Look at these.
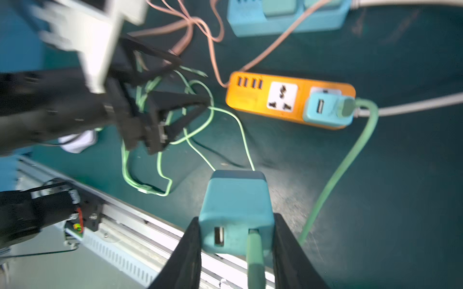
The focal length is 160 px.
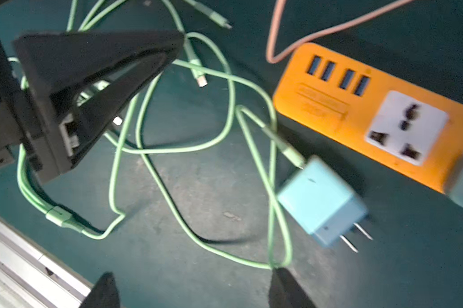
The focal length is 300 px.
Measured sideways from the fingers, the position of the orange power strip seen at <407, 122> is 134 mm to the right.
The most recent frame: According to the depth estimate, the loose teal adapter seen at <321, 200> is 206 mm from the camera.
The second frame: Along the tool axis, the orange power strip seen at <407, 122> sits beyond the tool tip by 104 mm.
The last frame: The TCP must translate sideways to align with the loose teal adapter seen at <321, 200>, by 91 mm to the right.
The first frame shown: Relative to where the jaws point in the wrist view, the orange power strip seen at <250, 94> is 35 mm up.
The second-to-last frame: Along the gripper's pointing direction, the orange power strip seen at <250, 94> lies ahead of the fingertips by 169 mm.
